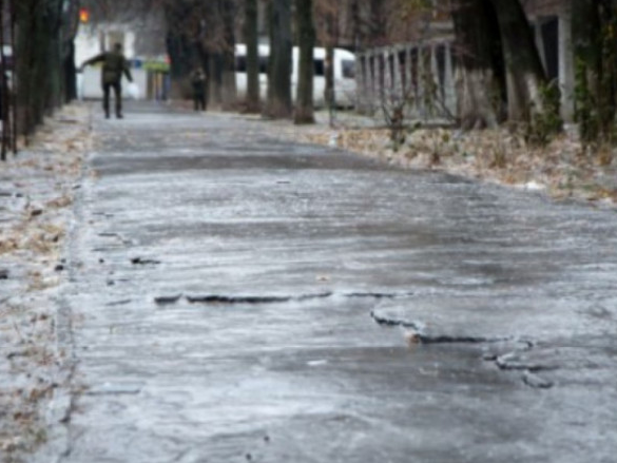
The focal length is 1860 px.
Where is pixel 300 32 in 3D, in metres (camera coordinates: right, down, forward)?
(-0.18, -4.35, 40.58)

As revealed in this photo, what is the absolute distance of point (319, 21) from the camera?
6453 cm

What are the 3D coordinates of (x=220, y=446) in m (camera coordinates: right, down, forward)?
(-0.24, 0.59, 5.09)

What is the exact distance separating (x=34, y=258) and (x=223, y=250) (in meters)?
1.18

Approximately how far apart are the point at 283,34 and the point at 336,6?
17194 millimetres

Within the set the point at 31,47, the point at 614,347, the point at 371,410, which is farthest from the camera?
the point at 31,47

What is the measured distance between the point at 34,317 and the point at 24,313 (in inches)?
8.5

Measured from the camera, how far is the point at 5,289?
9287 mm

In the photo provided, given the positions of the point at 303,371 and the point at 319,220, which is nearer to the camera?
the point at 303,371

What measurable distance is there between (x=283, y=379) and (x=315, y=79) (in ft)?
213

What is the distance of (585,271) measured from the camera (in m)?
8.94

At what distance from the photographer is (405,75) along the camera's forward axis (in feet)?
85.9

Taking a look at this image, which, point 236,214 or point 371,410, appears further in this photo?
point 236,214

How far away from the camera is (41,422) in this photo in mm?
5537

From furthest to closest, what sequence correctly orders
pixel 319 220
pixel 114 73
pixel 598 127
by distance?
1. pixel 114 73
2. pixel 598 127
3. pixel 319 220

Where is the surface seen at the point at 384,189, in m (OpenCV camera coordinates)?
(0.64, -0.35, 15.62)

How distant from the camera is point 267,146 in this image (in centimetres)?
2594

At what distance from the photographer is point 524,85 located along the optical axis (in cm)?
2636

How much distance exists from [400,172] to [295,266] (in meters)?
9.31

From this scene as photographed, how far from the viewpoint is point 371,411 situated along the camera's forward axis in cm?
550

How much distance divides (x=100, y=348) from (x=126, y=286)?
1.92m

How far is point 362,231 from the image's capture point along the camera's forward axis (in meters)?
11.3
